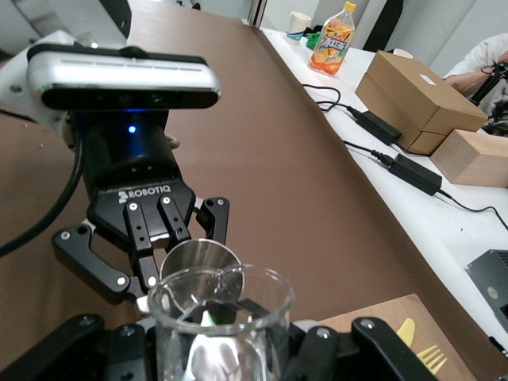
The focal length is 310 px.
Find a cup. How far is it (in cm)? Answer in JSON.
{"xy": [223, 319], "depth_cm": 14.4}
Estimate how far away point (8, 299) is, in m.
0.294
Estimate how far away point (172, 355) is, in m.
0.105
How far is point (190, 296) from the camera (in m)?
0.143
